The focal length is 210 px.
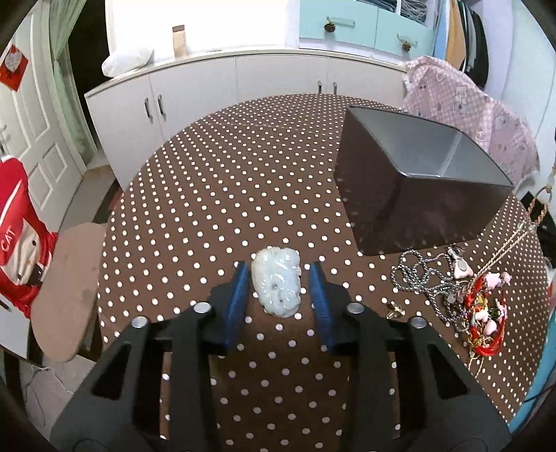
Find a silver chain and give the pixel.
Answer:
(420,278)

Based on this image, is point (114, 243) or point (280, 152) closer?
point (114, 243)

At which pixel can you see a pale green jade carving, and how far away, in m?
(277, 285), 0.113 m

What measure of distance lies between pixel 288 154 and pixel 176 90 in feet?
2.61

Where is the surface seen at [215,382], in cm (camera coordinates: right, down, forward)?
(-3.2, 8.4, 8.0)

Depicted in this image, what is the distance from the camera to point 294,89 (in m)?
0.78

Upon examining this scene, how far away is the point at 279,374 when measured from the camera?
85 millimetres

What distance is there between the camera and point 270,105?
313mm

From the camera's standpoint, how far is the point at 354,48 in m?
0.72

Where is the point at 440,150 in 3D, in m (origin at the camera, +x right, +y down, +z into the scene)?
(0.168, -0.068, 0.170)

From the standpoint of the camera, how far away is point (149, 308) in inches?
4.09

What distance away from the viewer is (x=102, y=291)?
0.11 meters

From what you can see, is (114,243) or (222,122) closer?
(114,243)

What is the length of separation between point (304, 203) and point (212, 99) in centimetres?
81.6

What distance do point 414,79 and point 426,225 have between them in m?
1.02

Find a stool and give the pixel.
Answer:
(66, 289)

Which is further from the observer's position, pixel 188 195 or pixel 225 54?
pixel 225 54

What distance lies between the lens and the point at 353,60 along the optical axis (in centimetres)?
68.6

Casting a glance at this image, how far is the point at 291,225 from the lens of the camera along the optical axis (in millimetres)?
150

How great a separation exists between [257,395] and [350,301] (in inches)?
2.58

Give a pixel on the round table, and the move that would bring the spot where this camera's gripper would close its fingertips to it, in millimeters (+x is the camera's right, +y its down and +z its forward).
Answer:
(209, 209), offset (-54, -39, 29)
